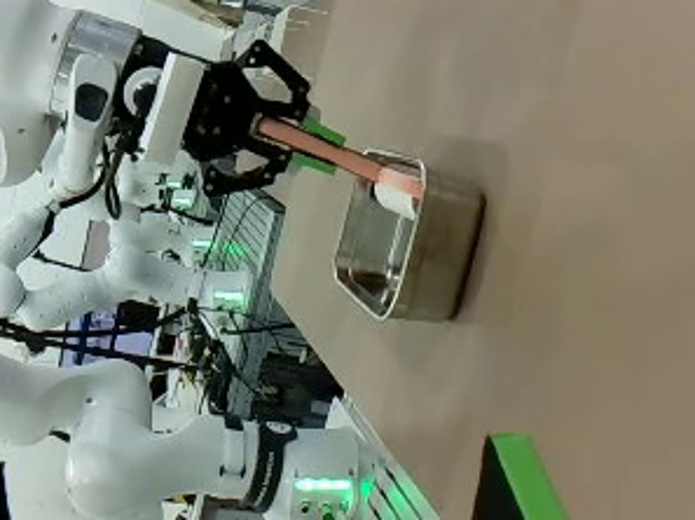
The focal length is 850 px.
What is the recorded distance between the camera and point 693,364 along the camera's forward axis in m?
0.388

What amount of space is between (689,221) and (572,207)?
116 millimetres

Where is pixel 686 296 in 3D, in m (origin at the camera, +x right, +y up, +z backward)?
(0.171, -0.019, -0.403)

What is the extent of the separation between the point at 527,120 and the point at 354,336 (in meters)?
0.347

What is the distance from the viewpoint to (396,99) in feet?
2.958

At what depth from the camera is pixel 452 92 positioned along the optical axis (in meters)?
0.748

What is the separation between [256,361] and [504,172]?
1730mm

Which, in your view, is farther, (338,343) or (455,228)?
(338,343)

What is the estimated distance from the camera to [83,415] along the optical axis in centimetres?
102.3

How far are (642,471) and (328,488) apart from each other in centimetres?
75.7

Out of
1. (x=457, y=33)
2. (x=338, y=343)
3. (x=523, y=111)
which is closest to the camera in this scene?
(x=523, y=111)

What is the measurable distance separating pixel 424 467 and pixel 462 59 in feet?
1.164

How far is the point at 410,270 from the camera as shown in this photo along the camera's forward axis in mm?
619

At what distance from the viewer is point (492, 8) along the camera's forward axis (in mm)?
695

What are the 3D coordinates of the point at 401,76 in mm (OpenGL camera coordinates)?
(60, 197, -896)

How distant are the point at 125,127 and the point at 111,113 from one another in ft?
0.055

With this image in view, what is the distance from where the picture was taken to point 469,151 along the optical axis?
69.4cm

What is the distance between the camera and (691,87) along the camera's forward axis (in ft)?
1.397

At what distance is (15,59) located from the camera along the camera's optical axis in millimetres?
600

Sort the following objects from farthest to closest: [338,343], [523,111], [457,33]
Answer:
1. [338,343]
2. [457,33]
3. [523,111]

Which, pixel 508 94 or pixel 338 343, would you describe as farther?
pixel 338 343

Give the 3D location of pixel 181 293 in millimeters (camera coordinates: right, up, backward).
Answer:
(-441, -92, -2226)
